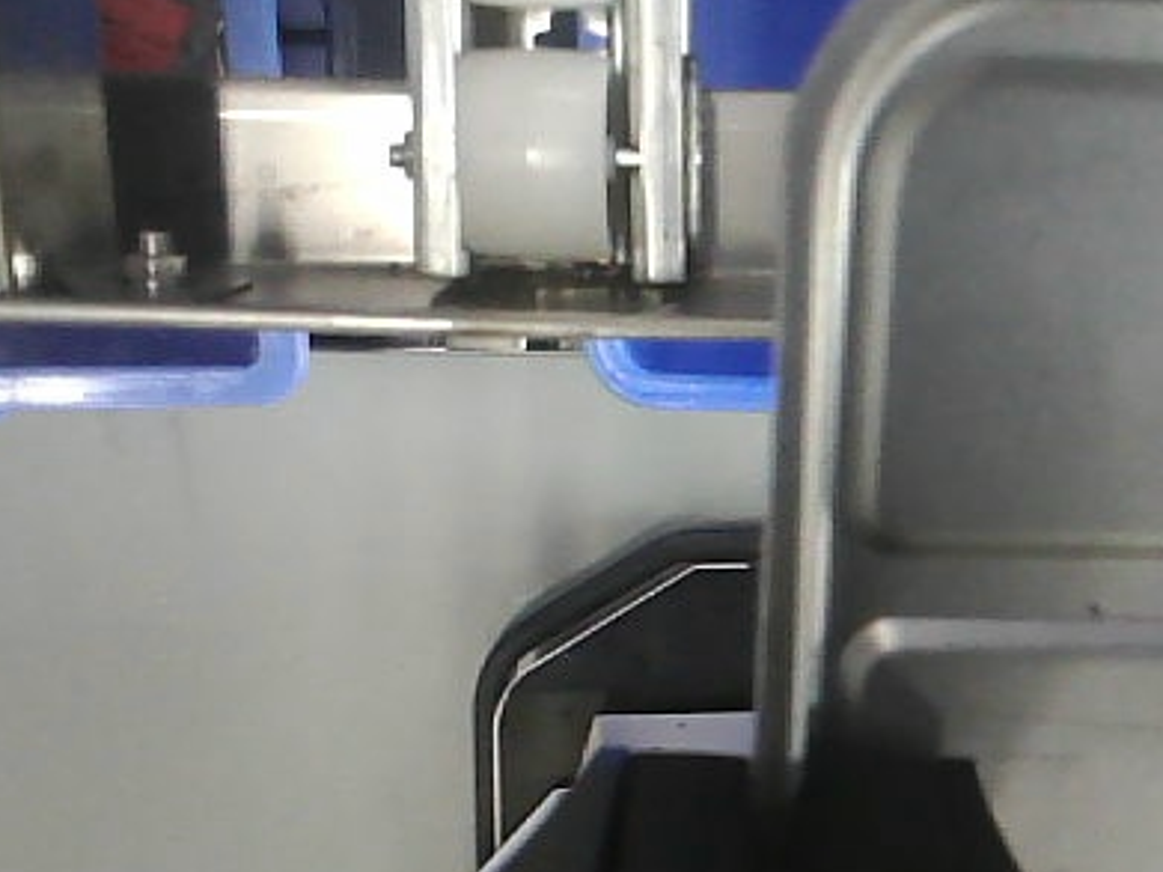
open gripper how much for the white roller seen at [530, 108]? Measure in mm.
The white roller seen at [530, 108] is approximately 24 millimetres in width.

